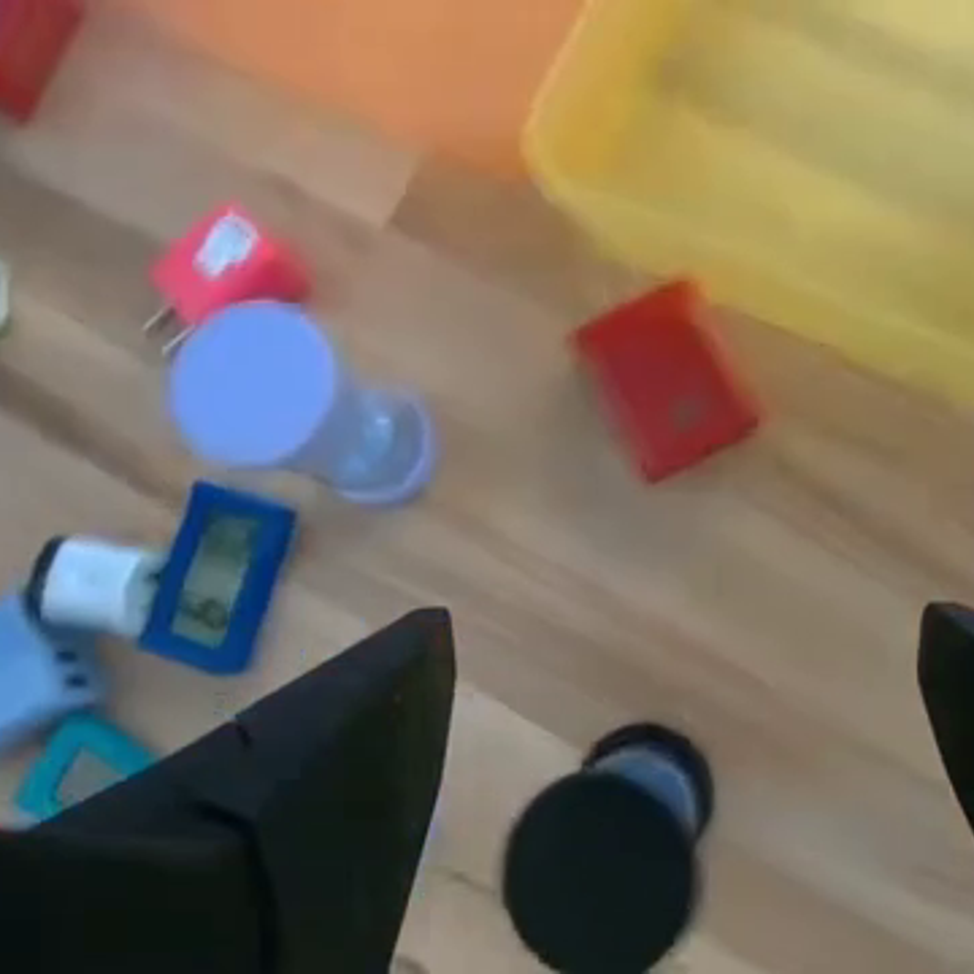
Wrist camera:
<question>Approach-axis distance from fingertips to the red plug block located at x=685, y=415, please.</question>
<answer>17.8 cm</answer>
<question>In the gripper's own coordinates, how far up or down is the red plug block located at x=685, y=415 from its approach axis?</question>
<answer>Down by 2.2 cm</answer>
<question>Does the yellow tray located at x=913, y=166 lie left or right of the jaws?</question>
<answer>Right</answer>
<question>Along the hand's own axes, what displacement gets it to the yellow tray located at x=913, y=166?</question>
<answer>Right by 9.6 cm; up by 5.3 cm; forward by 24.4 cm</answer>
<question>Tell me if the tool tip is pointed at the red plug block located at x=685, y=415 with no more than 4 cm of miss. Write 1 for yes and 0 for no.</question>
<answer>1</answer>
